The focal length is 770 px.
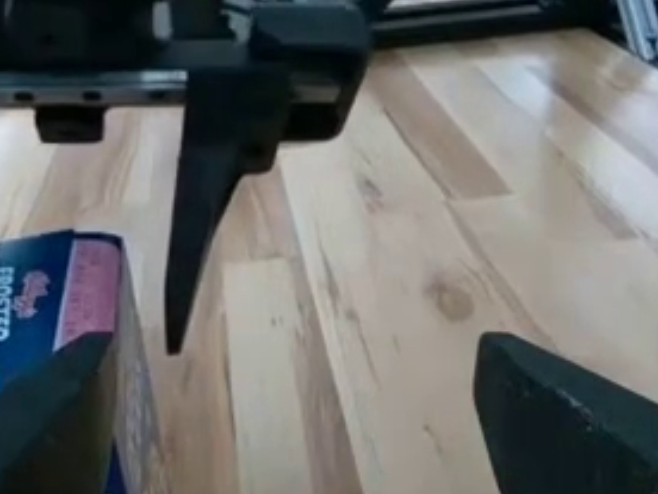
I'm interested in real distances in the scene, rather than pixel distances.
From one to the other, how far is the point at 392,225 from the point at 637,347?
5.87 inches

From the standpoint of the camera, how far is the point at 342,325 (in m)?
0.370

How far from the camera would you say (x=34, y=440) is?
0.071 meters

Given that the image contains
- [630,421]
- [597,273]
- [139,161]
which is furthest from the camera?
[139,161]

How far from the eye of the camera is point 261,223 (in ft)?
1.505

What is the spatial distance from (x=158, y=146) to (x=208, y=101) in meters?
0.375

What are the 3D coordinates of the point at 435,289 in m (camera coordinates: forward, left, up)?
(0.393, -0.051, -0.021)

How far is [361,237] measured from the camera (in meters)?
0.440

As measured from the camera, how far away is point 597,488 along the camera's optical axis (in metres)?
0.081

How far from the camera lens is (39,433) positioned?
0.237 ft

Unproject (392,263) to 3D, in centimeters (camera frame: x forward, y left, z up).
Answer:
(41.7, -3.2, -0.9)

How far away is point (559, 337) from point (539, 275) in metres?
0.050

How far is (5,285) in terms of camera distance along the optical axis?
175 millimetres

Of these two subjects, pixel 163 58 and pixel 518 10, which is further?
pixel 518 10

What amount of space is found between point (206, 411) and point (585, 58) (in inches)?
19.97

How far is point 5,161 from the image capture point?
56.0cm

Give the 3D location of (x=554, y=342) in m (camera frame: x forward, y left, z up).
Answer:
(0.355, -0.098, -0.042)

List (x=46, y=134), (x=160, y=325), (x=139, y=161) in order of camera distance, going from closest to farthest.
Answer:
(x=46, y=134) < (x=160, y=325) < (x=139, y=161)

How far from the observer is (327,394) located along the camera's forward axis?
12.94 inches

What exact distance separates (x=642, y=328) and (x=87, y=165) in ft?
1.229

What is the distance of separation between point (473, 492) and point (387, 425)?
0.044m

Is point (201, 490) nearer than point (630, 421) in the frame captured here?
No

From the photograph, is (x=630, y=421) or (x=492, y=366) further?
(x=492, y=366)
